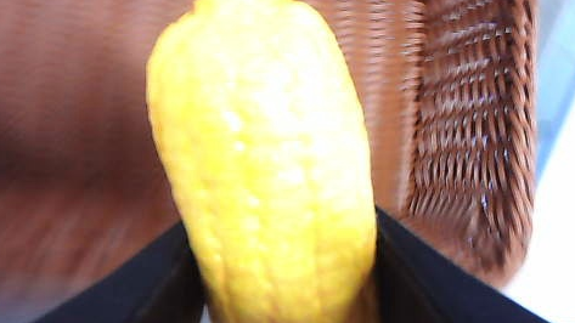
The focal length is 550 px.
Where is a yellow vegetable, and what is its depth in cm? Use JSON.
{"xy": [255, 111], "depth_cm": 8.9}
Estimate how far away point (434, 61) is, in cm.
32.0
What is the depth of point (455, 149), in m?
0.299
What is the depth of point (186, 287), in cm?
10.8
